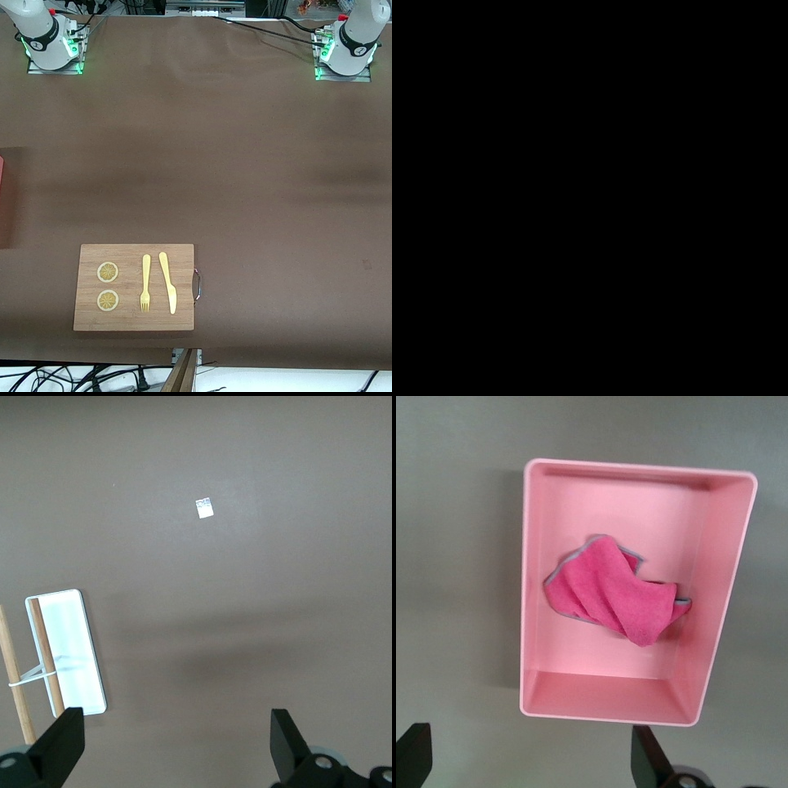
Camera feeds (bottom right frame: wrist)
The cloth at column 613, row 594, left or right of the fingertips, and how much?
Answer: 9.0 cm to the right
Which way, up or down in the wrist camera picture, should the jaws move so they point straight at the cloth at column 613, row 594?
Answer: up
